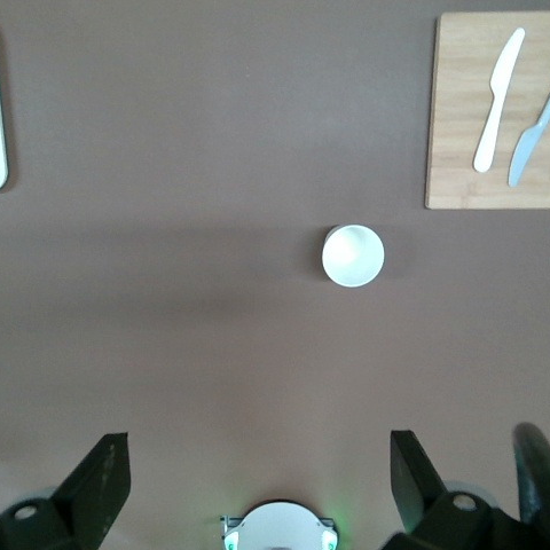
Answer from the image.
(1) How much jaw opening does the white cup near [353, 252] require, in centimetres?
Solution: I'd put it at 7.8 cm.
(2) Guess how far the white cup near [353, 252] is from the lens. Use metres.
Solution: It's about 0.578 m away.
